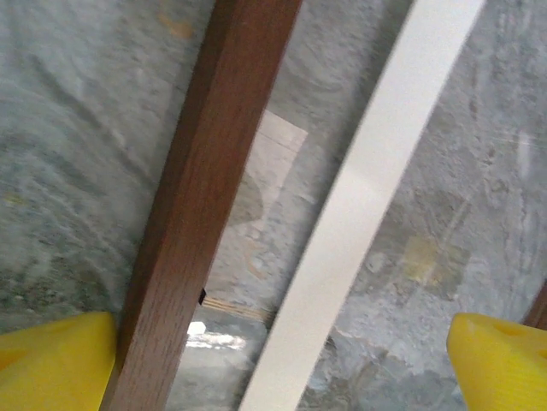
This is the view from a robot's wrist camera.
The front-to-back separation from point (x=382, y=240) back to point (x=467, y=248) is 4.1 cm.
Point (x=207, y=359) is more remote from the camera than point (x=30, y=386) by 5.6 cm.
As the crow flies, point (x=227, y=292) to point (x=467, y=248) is 14.5 cm.
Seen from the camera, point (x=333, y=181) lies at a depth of 12.3 cm.
